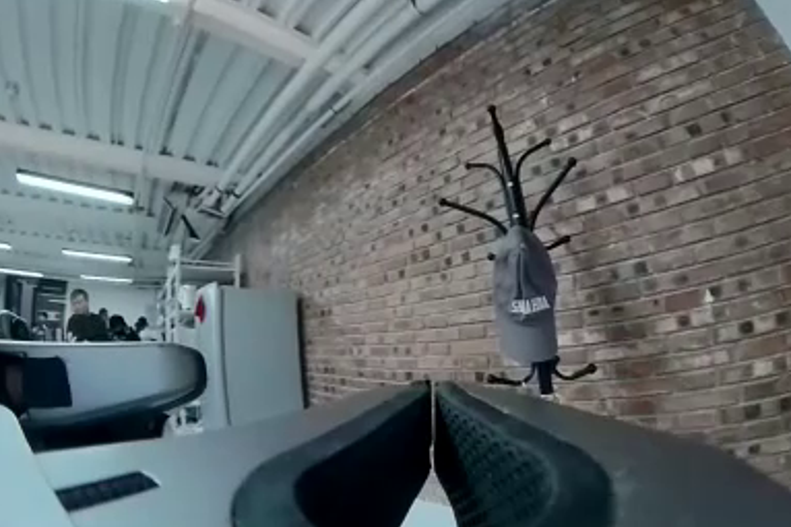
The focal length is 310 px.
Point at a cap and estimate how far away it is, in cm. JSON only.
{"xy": [523, 269], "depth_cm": 61.2}
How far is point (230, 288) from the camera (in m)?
1.620
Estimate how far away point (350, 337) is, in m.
1.612
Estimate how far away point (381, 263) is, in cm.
154.2
